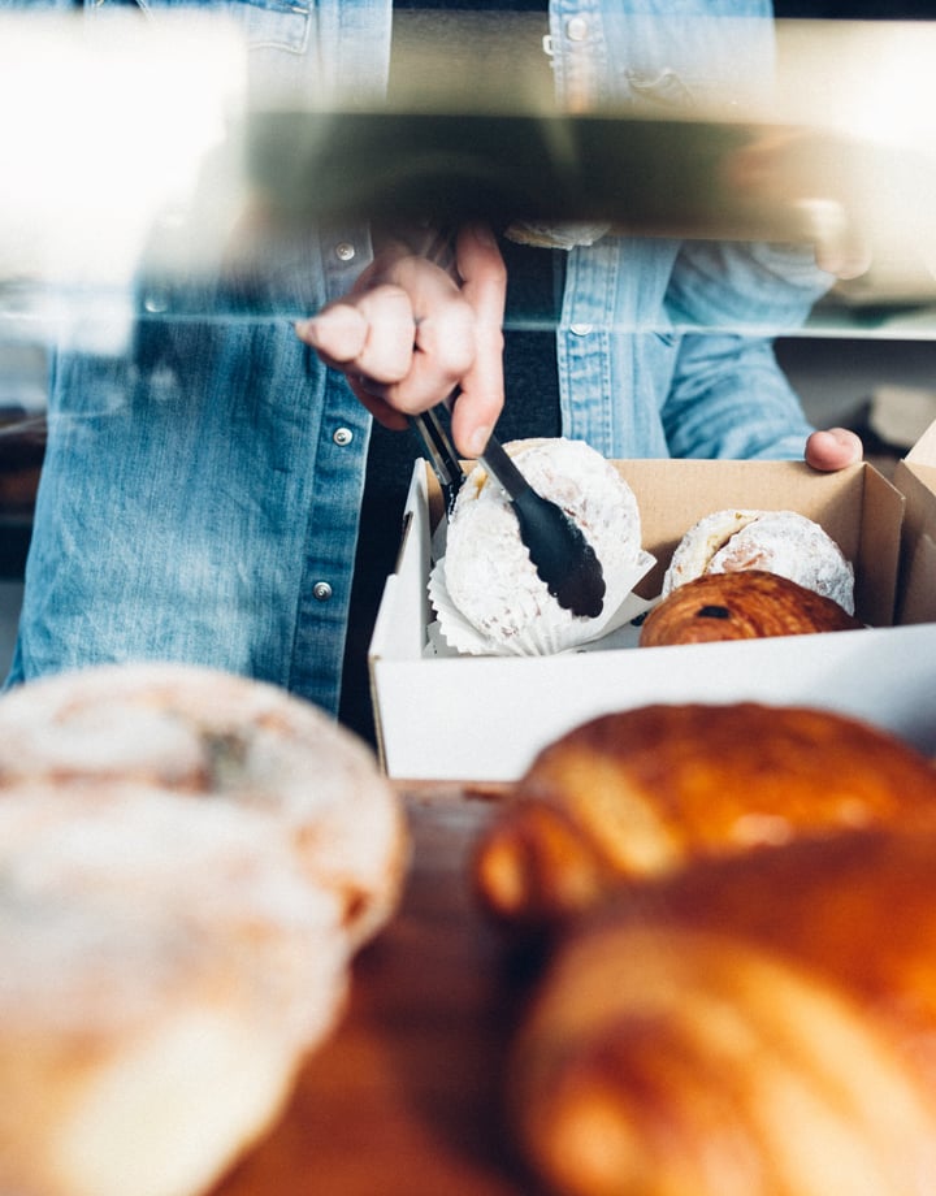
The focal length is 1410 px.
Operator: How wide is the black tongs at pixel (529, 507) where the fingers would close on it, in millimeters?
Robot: 42 millimeters
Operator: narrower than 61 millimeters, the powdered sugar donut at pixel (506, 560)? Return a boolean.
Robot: false
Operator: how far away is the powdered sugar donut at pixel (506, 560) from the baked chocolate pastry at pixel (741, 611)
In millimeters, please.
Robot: 113 millimeters
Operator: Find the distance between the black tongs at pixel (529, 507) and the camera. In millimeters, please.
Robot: 626 millimeters
